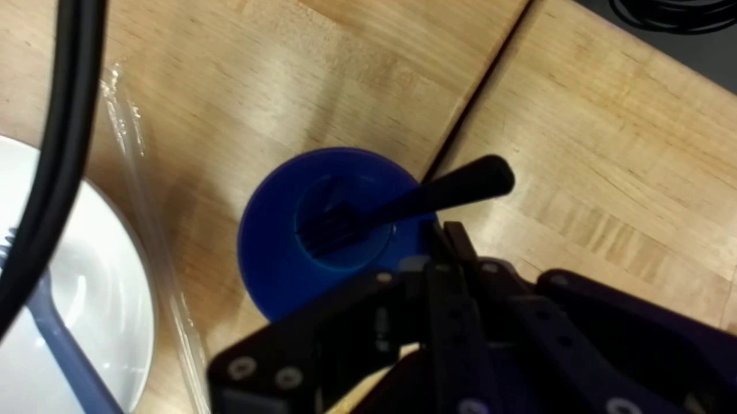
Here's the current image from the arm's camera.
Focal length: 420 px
- From the camera, how far is the gray-blue fork near (68,351)?
A: 34.1 centimeters
B: 21.2 centimeters
- B
- How distant is the gray-blue fork near (68,351) from the white bowl near (109,275)?
A: 7.9 centimeters
B: 4.4 centimeters
C: 14.2 centimeters
D: 25.5 centimeters
- B
- Between the spot at (159,277) and the spot at (707,345), how far is it?
A: 226.7 centimeters
B: 111.6 centimeters
C: 27.0 centimeters
D: 54.9 centimeters
- C
- I need the actual distance from the spot at (710,167) to the spot at (528,196), not the on-screen one.
A: 21.0 centimeters
B: 11.2 centimeters
- B
- Tell me how far into the scene the spot at (39,110) sits, measured from the camera.
A: 25.8 centimeters
B: 52.2 centimeters
- A
- Work out how far the white bowl near (109,275) is from the camera's viewpoint.
A: 24.0 centimeters
B: 38.6 centimeters
C: 15.0 centimeters
D: 9.3 centimeters
- A
